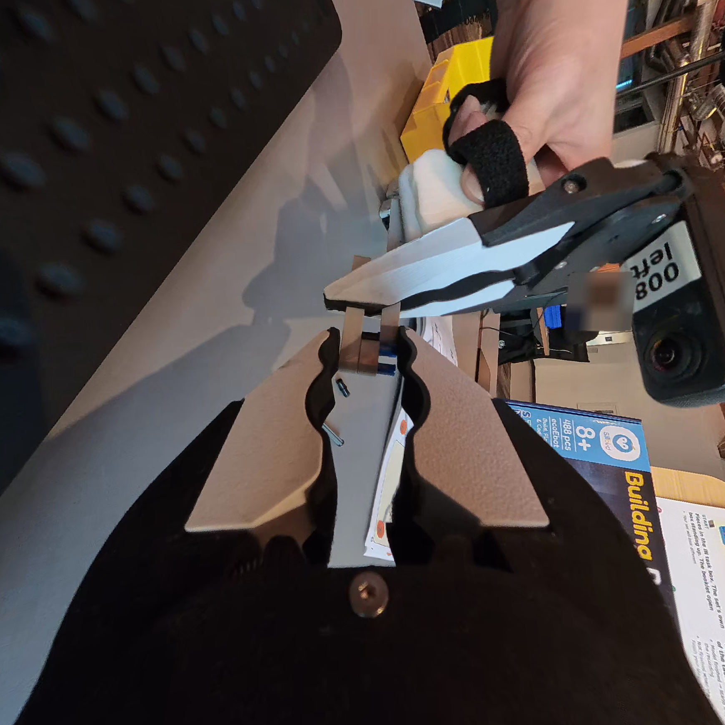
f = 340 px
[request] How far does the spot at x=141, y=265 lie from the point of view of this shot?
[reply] About 12.9 centimetres.
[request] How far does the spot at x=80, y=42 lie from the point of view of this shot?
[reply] About 11.7 centimetres.
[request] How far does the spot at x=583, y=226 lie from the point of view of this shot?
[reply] About 13.5 centimetres.
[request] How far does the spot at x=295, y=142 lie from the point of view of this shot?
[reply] About 23.7 centimetres.
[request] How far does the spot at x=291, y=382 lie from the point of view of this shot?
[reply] About 10.1 centimetres.
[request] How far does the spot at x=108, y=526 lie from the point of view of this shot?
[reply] About 13.2 centimetres.
